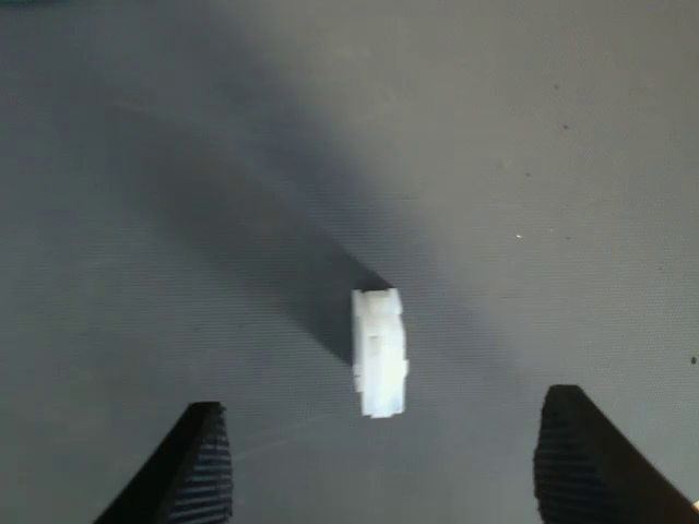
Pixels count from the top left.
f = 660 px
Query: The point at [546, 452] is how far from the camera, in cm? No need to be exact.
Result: Around 11 cm.
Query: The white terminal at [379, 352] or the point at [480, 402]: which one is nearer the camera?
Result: The white terminal at [379, 352].
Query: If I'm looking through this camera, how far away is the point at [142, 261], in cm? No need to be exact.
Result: Around 17 cm.
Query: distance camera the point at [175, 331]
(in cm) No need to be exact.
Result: Around 18 cm.
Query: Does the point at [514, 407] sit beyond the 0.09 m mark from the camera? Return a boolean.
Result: True
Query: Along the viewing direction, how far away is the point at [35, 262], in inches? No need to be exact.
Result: Around 7 in.
